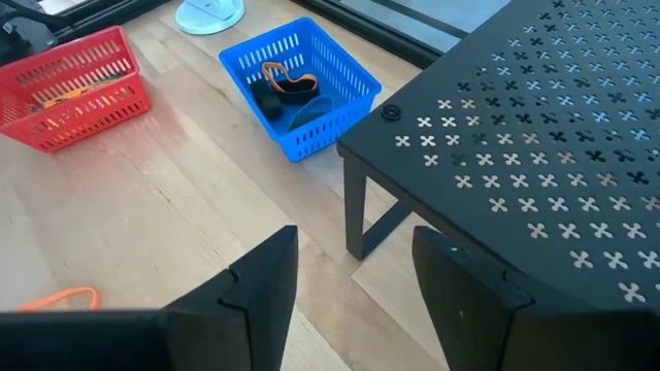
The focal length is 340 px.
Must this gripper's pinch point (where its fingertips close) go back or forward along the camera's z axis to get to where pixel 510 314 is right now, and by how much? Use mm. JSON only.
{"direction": "back", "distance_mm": 50}

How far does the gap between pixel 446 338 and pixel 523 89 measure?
0.135 meters

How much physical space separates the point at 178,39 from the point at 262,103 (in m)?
0.226

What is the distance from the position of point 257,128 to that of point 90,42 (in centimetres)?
24.3

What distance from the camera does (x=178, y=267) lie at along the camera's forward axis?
29.2cm

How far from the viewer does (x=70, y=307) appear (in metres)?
0.281

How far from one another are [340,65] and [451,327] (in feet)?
1.040

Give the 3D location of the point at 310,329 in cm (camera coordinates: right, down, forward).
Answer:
(-1.4, 11.2, 25.5)

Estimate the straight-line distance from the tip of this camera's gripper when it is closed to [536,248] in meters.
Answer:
0.066

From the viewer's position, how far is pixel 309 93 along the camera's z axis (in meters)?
0.372

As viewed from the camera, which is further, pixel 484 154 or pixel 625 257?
pixel 484 154

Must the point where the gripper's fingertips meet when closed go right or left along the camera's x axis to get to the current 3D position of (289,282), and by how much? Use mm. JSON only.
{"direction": "left", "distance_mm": 21}

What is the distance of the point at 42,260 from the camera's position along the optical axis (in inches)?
12.09

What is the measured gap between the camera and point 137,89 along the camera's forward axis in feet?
1.231

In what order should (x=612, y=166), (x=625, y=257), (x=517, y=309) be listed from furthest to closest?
(x=612, y=166) → (x=625, y=257) → (x=517, y=309)

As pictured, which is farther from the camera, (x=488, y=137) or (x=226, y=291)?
(x=488, y=137)

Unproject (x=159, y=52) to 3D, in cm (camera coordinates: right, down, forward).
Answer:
(-24.2, -18.7, 47.3)

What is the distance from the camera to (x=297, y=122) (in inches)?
14.15

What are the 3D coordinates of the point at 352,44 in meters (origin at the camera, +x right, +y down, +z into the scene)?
(0.031, -0.183, 0.441)

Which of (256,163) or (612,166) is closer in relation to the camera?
(612,166)

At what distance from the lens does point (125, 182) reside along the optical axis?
0.349 metres

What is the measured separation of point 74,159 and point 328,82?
30.1 cm

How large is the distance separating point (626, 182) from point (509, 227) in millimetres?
54

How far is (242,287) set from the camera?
6.5cm

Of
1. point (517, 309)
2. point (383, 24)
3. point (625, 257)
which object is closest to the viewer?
point (517, 309)

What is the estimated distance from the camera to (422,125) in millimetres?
156

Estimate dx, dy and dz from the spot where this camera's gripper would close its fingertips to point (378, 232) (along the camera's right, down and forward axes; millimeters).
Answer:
(33, 24, 182)
